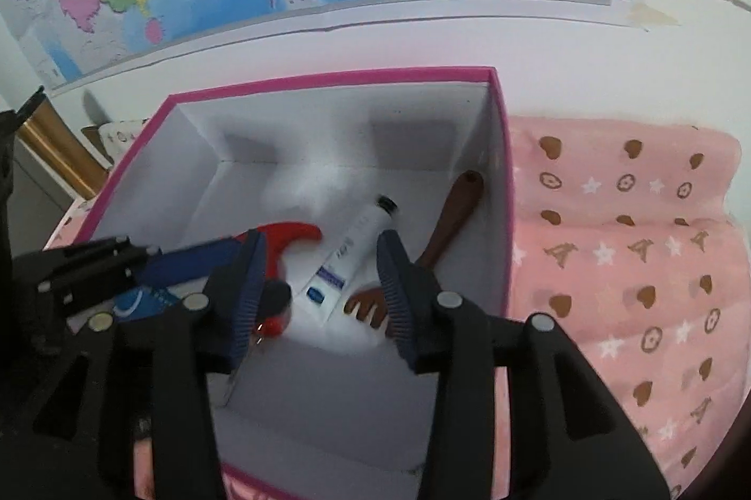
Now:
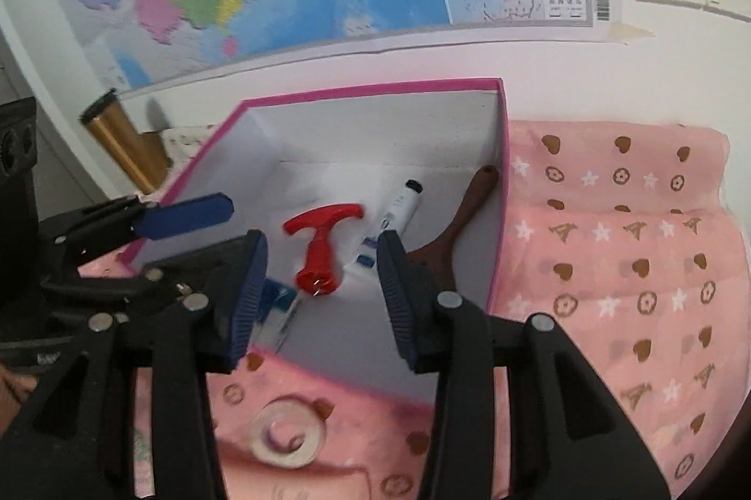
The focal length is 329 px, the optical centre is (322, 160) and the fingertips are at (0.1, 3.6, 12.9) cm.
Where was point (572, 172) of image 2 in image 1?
[572, 178]
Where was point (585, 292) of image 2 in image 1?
[585, 330]
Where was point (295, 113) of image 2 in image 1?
[231, 109]
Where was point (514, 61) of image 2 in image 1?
[509, 43]
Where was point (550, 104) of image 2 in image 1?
[549, 97]
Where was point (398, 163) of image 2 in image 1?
[359, 168]
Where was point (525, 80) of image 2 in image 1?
[521, 66]
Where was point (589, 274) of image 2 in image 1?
[590, 307]
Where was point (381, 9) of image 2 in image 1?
out of view
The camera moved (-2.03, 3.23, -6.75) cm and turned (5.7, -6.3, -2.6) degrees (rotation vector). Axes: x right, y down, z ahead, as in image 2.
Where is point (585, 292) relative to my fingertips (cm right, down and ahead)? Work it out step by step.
In image 1: (585, 330)
Lens distortion: too large to triangulate
Estimated depth ≈ 17.8 cm
Right of the camera ≈ 20.5 cm
Down from the camera ≈ 10.3 cm
Offset = (right, down, depth) − fingertips = (20.5, 10.3, 17.8) − (0.1, 3.6, 12.9) = (20.4, 6.7, 4.9) cm
Would closing now pinch that exact spot? no
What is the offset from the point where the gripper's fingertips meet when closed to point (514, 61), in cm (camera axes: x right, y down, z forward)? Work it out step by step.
In image 1: (509, 43)
Lens distortion: too large to triangulate
Estimated depth ≈ 24.8 cm
Right of the camera ≈ 17.2 cm
Down from the camera ≈ -8.8 cm
Offset = (right, down, depth) − fingertips = (17.2, -8.8, 24.8) − (0.1, 3.6, 12.9) = (17.1, -12.4, 11.9) cm
Would closing now pinch that exact spot? no
